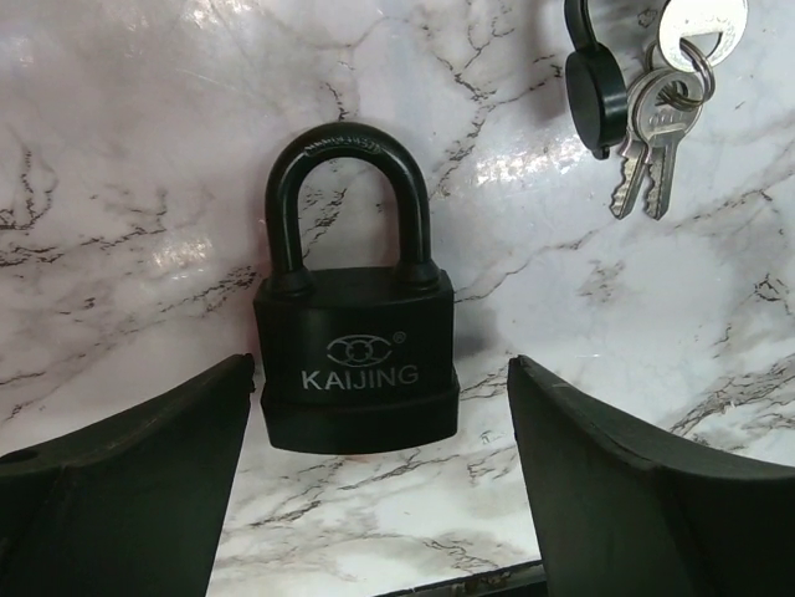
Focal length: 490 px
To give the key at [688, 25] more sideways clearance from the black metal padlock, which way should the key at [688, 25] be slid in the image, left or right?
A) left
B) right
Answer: B)
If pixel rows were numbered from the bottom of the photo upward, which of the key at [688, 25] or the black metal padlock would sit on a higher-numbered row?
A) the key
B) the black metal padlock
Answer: A)
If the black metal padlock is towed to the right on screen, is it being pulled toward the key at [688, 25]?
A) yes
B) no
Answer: A)
